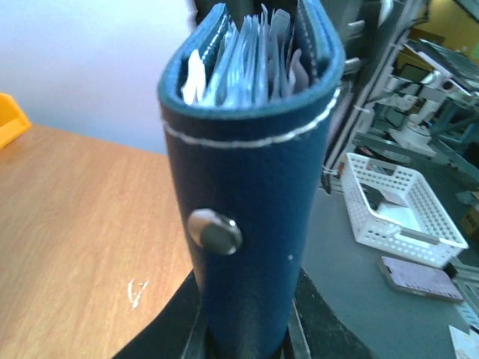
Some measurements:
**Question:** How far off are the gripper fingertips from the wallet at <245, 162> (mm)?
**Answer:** 65

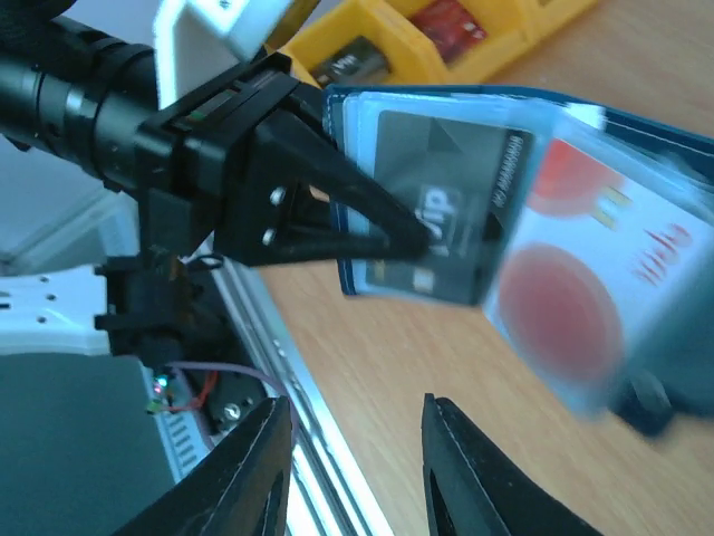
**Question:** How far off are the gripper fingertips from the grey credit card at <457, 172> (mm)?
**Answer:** 100

